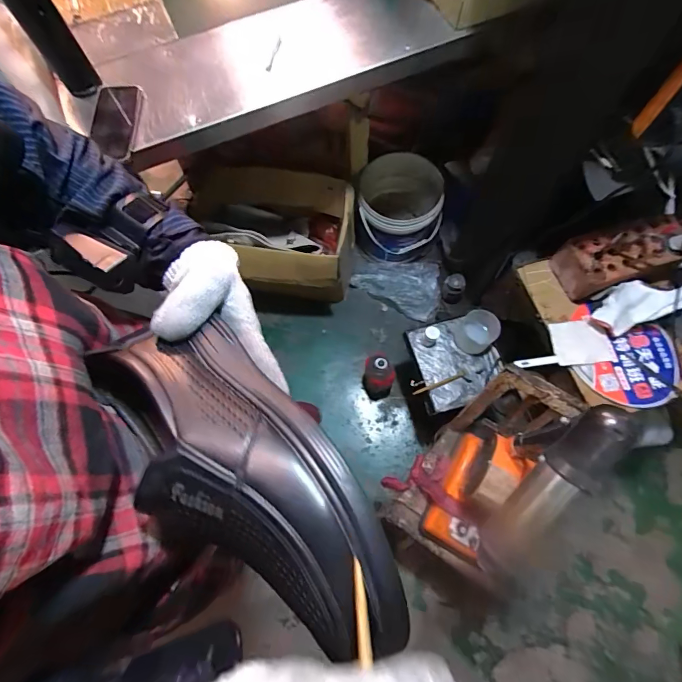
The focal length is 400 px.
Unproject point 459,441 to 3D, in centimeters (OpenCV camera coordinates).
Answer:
(27.7, 23.6, 93.9)

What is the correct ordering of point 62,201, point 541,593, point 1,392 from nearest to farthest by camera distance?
point 1,392 < point 62,201 < point 541,593

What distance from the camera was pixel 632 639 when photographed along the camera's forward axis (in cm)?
111.3

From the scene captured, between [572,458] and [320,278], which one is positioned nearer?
[572,458]

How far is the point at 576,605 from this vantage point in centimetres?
114.0

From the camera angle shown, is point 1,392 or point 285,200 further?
point 285,200

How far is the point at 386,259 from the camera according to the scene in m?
1.45

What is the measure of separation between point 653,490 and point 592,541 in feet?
0.83

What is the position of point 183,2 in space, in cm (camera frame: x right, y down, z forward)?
(-44.3, -95.4, 112.8)

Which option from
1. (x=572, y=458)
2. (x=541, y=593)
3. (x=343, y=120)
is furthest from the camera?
(x=343, y=120)

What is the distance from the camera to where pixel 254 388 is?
25.7 centimetres

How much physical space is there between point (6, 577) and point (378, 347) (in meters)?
1.22

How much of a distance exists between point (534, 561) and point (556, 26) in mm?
1392

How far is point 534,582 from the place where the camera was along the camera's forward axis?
1184 mm

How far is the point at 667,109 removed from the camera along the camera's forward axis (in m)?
0.56

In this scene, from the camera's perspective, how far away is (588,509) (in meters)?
1.21

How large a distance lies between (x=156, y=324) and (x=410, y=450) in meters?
1.09

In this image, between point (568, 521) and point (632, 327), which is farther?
point (568, 521)

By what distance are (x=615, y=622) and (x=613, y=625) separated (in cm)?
1.0

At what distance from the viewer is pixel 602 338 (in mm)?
835

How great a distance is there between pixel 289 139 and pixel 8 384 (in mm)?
1471

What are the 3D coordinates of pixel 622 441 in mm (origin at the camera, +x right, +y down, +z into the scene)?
(307, 109, 437)

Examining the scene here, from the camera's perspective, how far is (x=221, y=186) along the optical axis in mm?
1307
